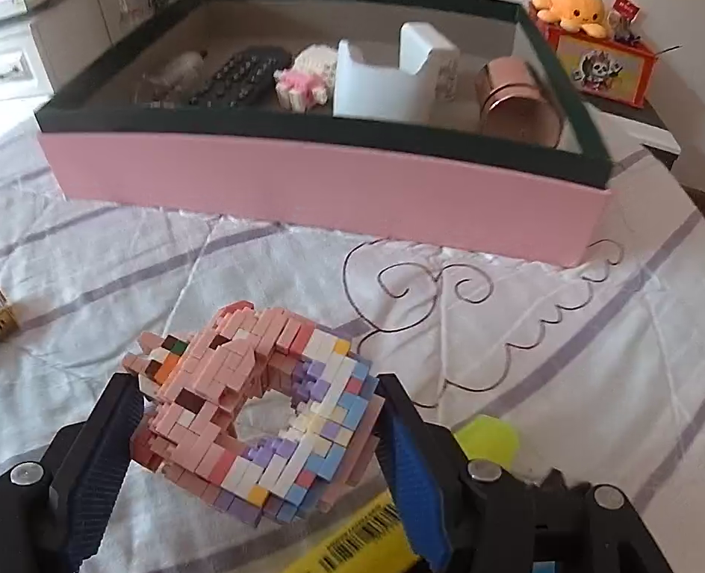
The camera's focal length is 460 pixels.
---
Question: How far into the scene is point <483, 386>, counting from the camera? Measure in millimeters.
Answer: roughly 164 mm

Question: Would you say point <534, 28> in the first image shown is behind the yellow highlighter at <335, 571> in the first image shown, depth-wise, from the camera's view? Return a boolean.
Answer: true

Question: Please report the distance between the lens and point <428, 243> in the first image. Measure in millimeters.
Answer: roughly 210 mm

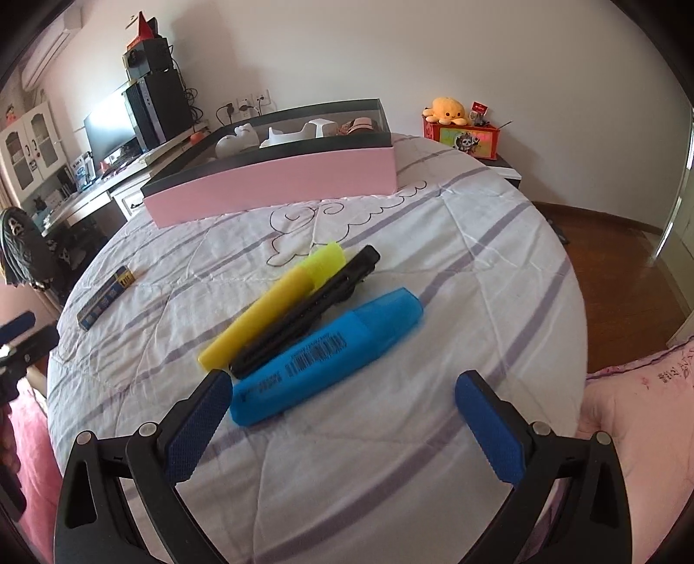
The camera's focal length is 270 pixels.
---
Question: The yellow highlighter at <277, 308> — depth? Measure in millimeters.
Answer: roughly 135 mm

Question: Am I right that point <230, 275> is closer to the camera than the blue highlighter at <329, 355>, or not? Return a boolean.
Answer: false

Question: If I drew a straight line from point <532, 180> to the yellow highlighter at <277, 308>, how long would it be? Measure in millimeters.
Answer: roughly 1731 mm

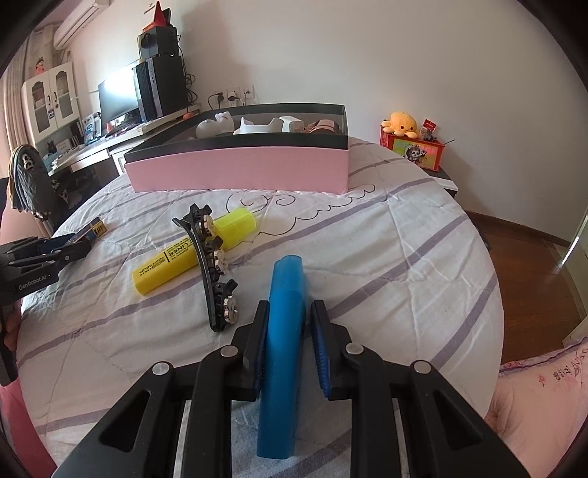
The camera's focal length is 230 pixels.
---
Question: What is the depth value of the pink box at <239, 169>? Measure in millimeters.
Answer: roughly 213 mm

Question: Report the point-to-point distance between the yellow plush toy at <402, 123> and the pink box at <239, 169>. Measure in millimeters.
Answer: roughly 1048 mm

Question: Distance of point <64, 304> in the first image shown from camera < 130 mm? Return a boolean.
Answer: false

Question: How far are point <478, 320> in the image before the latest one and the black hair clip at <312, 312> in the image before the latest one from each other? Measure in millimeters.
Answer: roughly 85 mm

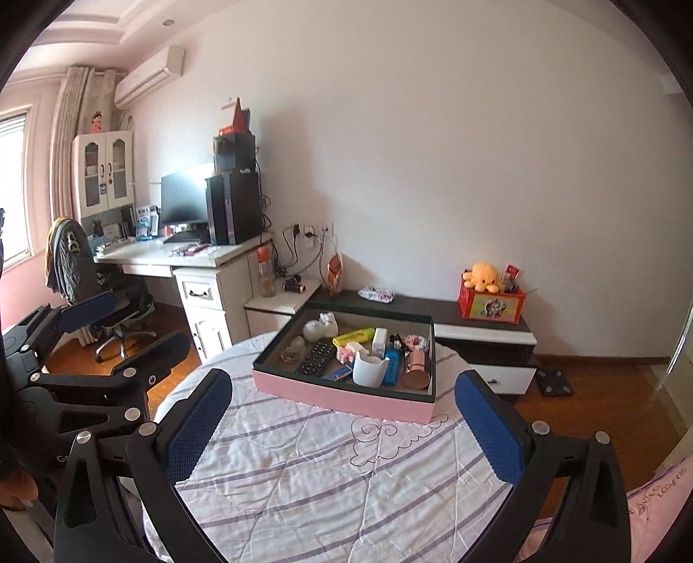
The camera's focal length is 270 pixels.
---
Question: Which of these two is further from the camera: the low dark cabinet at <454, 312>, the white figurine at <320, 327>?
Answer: the low dark cabinet

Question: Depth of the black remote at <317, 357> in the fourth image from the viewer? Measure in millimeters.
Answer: roughly 470 mm

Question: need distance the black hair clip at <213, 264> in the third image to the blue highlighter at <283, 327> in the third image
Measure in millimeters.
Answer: roughly 59 mm

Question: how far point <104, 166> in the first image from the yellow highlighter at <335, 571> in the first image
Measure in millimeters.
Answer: roughly 209 mm

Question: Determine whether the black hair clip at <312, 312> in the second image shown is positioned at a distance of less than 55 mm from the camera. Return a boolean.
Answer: false

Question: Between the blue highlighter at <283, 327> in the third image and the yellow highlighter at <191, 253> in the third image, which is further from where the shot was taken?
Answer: the yellow highlighter

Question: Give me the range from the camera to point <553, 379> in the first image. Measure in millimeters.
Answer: roughly 166 mm

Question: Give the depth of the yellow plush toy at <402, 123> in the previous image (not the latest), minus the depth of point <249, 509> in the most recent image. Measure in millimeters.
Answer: 654 mm

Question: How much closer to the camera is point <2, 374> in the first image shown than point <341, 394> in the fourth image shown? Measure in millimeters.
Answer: 213 mm

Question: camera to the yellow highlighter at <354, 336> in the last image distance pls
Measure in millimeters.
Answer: roughly 521 mm

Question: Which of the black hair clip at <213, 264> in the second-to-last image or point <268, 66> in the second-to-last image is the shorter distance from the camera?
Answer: the black hair clip at <213, 264> in the second-to-last image

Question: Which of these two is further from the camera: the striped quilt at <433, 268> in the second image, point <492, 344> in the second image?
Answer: the striped quilt at <433, 268> in the second image

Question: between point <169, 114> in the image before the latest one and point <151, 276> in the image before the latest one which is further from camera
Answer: point <169, 114> in the image before the latest one

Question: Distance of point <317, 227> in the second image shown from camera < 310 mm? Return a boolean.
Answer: true

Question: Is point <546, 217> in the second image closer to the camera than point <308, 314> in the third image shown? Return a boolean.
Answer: false

